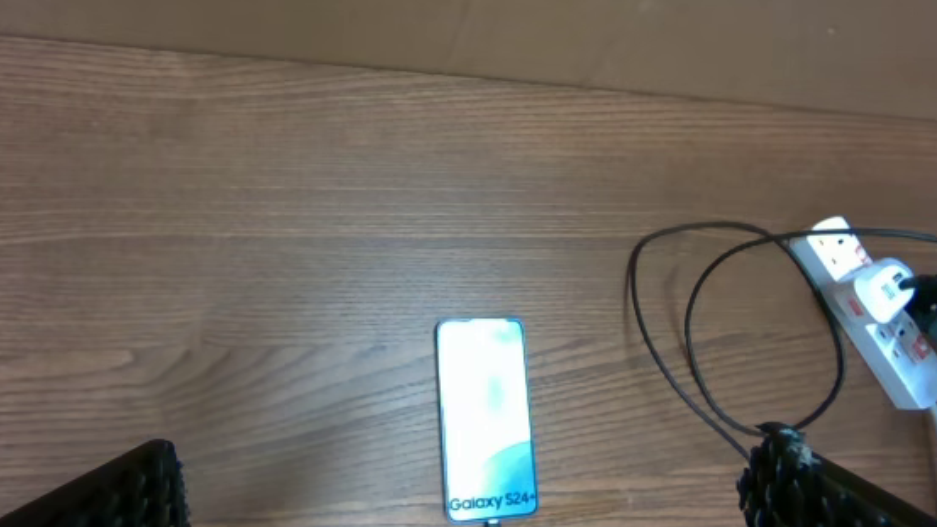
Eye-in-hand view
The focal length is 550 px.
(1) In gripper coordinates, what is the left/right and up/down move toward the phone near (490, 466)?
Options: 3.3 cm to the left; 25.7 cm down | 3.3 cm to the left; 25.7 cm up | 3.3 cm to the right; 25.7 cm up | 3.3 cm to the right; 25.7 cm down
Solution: 3.3 cm to the right; 25.7 cm down
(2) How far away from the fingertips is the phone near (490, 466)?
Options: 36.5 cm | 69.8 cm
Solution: 36.5 cm
